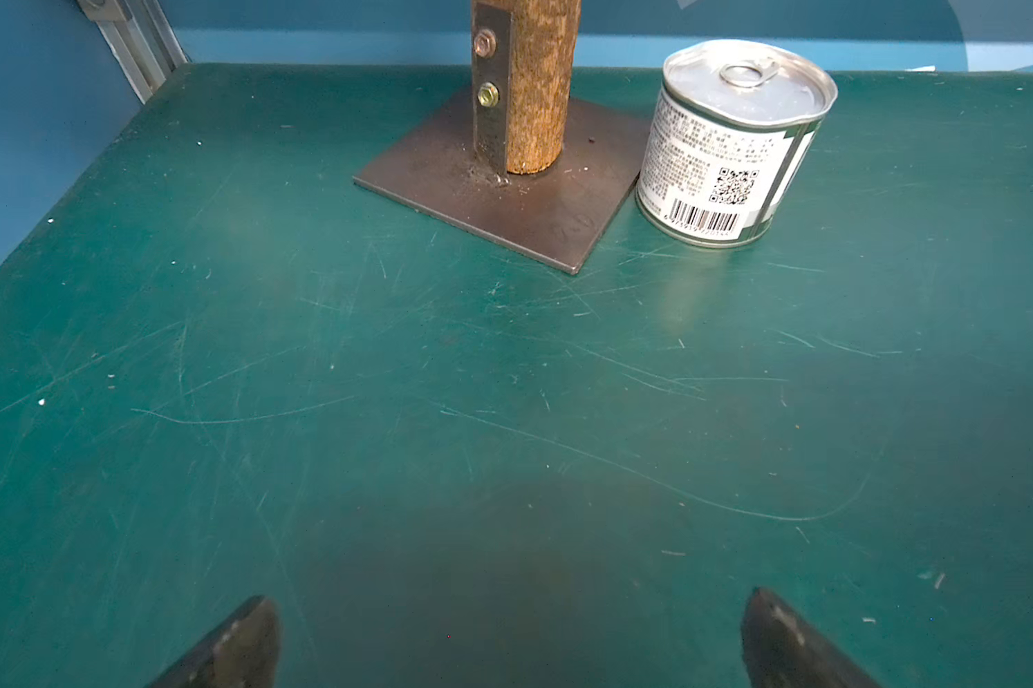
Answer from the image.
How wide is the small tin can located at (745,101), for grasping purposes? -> Approximately 2.6 inches.
